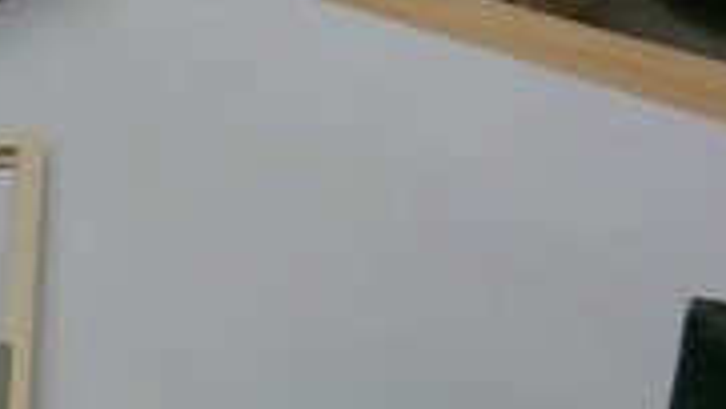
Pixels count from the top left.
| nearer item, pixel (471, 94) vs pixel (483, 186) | pixel (483, 186) |
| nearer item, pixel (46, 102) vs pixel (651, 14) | pixel (46, 102) |
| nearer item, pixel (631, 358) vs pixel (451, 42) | pixel (631, 358) |
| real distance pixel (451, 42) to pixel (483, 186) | 12.5 centimeters |
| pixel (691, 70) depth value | 49.6 centimeters |
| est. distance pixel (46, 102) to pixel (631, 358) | 28.2 centimeters |
